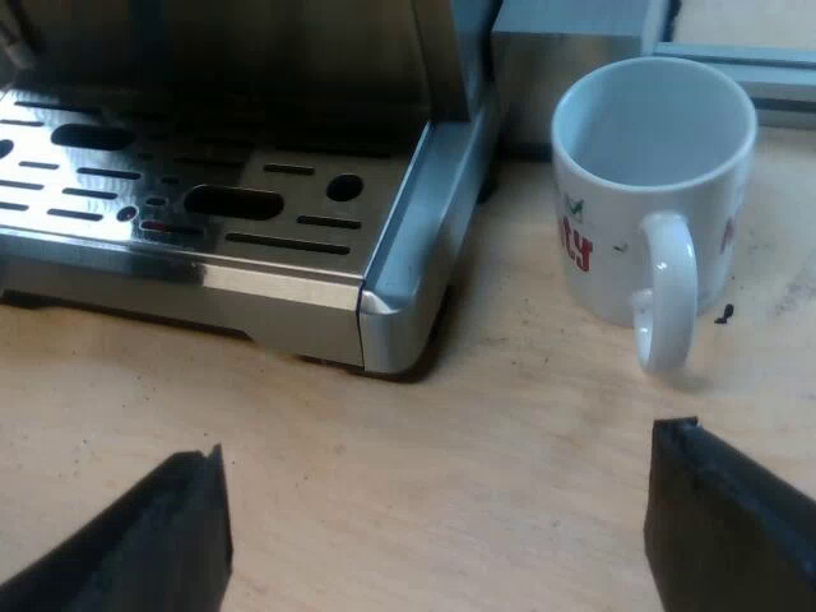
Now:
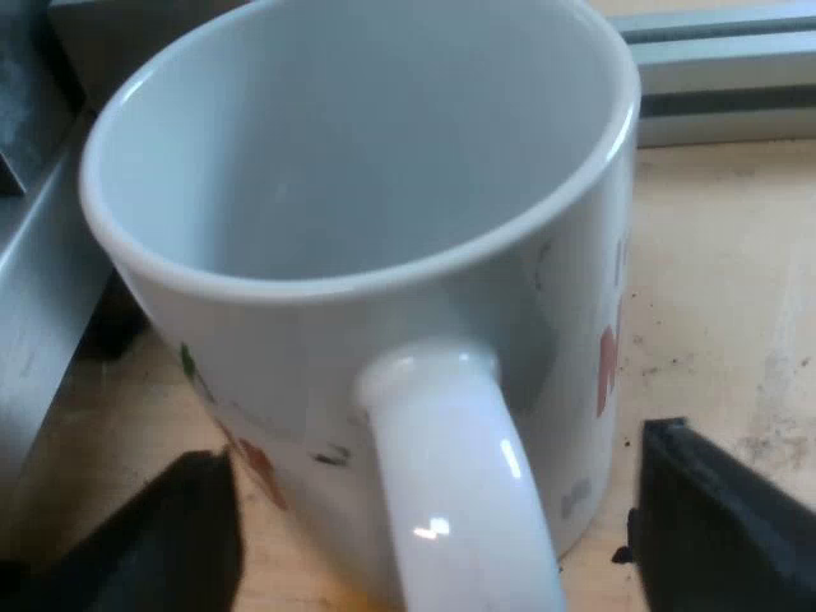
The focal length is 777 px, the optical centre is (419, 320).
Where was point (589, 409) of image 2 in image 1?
[717, 250]
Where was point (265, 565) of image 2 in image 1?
[558, 302]
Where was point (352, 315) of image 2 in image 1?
[645, 200]
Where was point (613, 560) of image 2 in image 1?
[715, 322]
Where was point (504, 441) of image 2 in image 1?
[688, 245]
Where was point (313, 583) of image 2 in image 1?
[578, 311]
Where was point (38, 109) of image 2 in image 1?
[481, 81]
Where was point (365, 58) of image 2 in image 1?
[650, 90]
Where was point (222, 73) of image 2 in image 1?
[592, 94]
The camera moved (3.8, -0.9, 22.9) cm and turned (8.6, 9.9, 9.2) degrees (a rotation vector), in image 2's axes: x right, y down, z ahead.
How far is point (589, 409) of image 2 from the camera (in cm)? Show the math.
Match in image 1: (717, 250)
Lens distortion: small
Corrected for the turn = (717, 250) rotated by (-8.6, -9.9, -9.2) degrees = (565, 333)
Shift in y = 333 - 409 = -76 px
Pixels from centre = 333 - 320 = 13 px
Depth = (focal length * move down - pixels from centre * move ahead) / shift = (777 * (-0.9) - 13 * 22.9) / (-76) = (-699.3 - 297.7) / (-76) = -997 / (-76) = 13.1 cm
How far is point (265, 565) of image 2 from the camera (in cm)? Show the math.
Match in image 1: (558, 302)
Lens distortion: small
Corrected for the turn = (558, 302) rotated by (-8.6, -9.9, -9.2) degrees = (428, 407)
Shift in x = 428 - 265 = 163 px
Pixels from centre = 428 - 419 = 9 px
Depth = (focal length * move right - pixels from centre * move ahead) / shift = (777 * 3.8 - 9 * 22.9) / 163 = (2952.6 - 206.1) / 163 = 2746.5 / 163 = 16.8 cm
